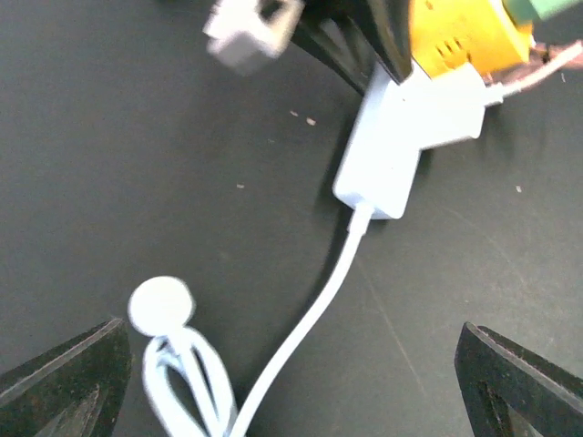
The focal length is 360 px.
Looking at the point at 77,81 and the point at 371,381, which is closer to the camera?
the point at 371,381

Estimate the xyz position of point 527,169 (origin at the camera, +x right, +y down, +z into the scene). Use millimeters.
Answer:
(166, -36, 249)

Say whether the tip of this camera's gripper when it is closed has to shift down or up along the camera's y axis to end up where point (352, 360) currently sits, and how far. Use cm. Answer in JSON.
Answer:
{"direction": "down", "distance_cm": 5.4}

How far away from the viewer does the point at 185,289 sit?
10.00 inches

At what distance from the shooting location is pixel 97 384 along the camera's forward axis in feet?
0.261

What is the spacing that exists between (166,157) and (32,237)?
12.9 cm

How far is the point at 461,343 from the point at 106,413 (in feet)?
0.294

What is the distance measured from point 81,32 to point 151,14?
8.1cm

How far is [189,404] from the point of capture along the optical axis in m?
0.228

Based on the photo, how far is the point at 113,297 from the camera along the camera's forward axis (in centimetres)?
26.3

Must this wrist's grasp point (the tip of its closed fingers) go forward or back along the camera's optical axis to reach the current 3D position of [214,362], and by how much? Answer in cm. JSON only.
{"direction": "forward", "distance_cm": 12.3}

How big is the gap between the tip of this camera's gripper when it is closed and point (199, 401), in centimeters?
14.8

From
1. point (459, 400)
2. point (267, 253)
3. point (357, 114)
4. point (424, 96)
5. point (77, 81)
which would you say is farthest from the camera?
point (77, 81)

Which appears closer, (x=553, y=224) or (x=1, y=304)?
(x=553, y=224)

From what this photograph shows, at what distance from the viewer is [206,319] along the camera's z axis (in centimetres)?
24.7

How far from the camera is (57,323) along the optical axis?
262 mm

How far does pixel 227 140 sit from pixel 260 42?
12.9 cm

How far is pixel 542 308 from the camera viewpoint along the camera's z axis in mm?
216

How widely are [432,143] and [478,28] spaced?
7.0cm

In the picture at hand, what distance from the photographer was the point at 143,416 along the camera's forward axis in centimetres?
22.9

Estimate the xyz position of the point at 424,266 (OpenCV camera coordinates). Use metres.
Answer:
(0.088, 0.030, 0.236)

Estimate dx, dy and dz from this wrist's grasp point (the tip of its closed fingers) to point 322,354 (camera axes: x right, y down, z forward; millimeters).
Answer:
(18, 52, 131)

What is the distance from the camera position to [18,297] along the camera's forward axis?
0.275 m

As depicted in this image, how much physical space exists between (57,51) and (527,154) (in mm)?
458

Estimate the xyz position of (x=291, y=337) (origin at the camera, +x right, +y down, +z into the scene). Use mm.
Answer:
(-1, 73, 223)

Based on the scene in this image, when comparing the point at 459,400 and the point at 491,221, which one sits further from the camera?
the point at 491,221

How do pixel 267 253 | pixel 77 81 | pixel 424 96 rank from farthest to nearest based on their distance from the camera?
pixel 77 81
pixel 267 253
pixel 424 96
